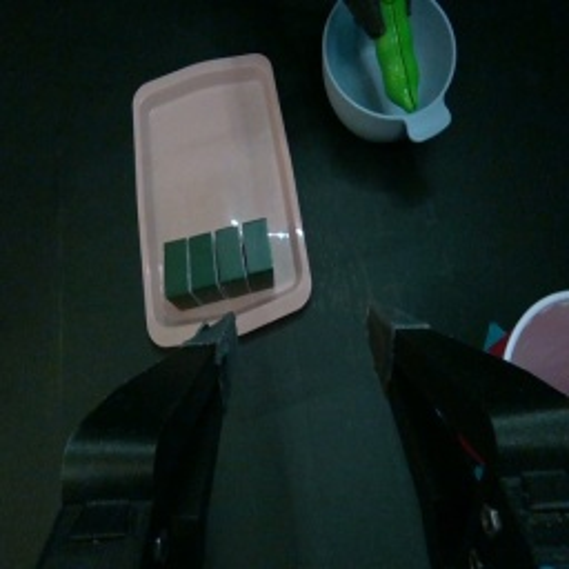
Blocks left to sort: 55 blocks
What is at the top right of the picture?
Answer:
A light blue-grey bowl
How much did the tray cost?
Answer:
Can't tell from the photo
From this vantage point, how far off is the surface at (156, 296)? No need to be exact.
Answer:
0.32 meters
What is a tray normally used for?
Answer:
It is used for holding or carrying things.
So how far is the tray at (196, 134) from the surface at (345, 74)? No need to be exact.
Answer:
0.16 meters
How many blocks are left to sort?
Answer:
There are 55 blocks left to sort.
Compare the depth of the surface at (378, 430) and the tray at (196, 134). Which is farther?
Answer:
The tray at (196, 134)
